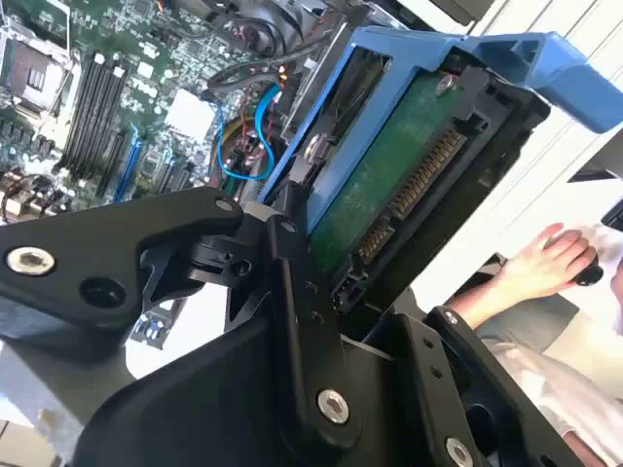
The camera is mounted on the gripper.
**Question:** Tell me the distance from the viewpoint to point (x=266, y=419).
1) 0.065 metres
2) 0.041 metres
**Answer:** 1) 0.065 metres

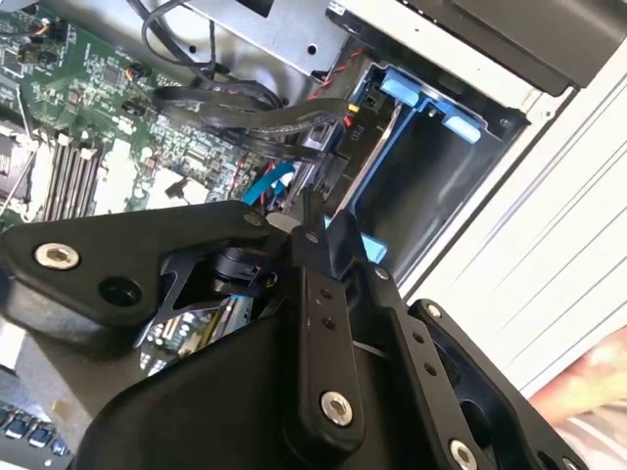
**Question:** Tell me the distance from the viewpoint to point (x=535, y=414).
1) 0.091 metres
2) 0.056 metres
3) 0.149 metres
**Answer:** 1) 0.091 metres

